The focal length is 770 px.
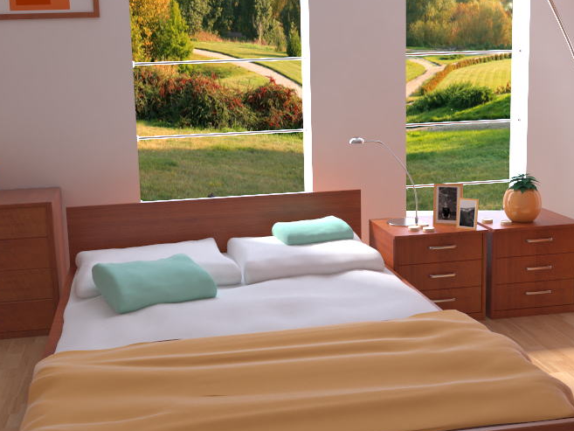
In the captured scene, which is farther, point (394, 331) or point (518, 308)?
point (518, 308)

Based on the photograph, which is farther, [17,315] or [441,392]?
[17,315]

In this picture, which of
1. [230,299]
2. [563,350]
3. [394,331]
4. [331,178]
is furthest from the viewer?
[331,178]

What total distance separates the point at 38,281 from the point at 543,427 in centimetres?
232

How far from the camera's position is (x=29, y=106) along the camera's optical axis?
12.1ft

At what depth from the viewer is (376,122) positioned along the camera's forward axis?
4.06 metres

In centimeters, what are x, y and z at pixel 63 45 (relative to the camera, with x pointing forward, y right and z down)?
(368, -108, -82)

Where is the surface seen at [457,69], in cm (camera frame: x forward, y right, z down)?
(599, 131, -113)

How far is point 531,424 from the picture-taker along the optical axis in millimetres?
1992

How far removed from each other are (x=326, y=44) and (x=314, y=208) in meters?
0.85

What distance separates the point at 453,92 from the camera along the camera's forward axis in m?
6.03

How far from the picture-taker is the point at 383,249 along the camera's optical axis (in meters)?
3.59

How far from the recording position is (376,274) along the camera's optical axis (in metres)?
3.22

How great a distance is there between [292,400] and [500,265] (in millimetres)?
1818

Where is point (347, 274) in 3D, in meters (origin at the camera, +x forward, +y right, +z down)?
(3.25, 0.25, 0.25)

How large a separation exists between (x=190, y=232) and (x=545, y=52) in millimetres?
2127

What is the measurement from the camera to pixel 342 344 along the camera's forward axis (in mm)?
2409

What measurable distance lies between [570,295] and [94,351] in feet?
7.50

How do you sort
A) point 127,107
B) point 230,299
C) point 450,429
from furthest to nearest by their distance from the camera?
point 127,107
point 230,299
point 450,429

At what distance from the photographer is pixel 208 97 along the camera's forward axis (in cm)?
593

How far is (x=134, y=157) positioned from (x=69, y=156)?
12.5 inches

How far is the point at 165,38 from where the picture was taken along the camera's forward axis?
577cm

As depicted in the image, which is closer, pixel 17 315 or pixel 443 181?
pixel 17 315
